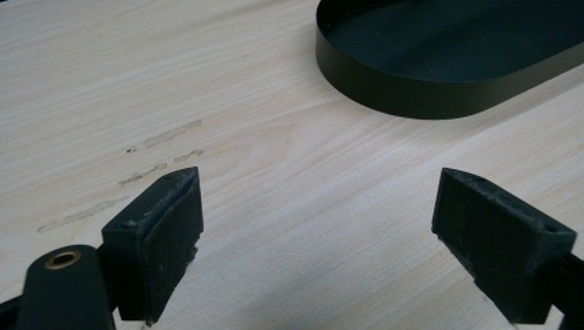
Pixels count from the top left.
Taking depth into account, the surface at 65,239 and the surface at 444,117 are 23.4 cm apart.
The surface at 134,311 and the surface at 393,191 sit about 13.6 cm from each other.
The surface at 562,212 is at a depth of 15.1 cm.
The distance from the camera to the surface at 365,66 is 18.7 cm.
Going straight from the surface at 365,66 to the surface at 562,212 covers 13.1 cm.
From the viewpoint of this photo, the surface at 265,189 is 17.1 cm away.
